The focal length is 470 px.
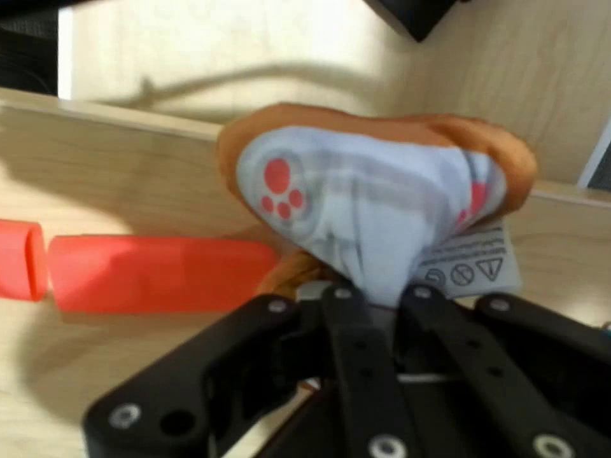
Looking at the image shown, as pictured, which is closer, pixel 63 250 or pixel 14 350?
pixel 63 250

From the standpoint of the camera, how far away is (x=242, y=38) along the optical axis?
0.272 metres

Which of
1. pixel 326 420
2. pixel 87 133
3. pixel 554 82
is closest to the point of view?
pixel 326 420

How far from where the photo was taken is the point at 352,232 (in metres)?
0.133

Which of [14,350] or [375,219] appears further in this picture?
[14,350]

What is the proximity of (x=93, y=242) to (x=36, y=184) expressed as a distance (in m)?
0.040

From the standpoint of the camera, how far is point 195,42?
271mm

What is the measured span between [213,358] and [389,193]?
2.59 inches

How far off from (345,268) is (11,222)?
18.4cm

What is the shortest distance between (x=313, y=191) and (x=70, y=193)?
151 mm

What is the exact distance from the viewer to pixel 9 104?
0.678ft

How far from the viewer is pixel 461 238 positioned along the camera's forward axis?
0.158 meters

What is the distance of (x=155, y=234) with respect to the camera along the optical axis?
0.782ft

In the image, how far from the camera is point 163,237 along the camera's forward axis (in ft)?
0.768

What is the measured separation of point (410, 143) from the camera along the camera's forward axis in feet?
0.446

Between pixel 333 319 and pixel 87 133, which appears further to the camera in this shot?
pixel 87 133

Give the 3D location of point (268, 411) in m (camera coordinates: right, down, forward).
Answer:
(-0.010, 0.048, 0.124)

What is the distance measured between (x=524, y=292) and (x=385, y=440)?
0.223 meters

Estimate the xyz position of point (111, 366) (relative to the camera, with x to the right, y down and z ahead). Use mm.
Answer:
(-117, 83, 275)

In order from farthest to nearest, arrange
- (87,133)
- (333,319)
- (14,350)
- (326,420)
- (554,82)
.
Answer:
1. (554,82)
2. (14,350)
3. (87,133)
4. (333,319)
5. (326,420)

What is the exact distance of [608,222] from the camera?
0.250 metres

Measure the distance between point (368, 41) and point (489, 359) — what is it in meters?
0.226

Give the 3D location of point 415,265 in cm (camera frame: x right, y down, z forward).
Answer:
(3.1, 1.0, 13.5)
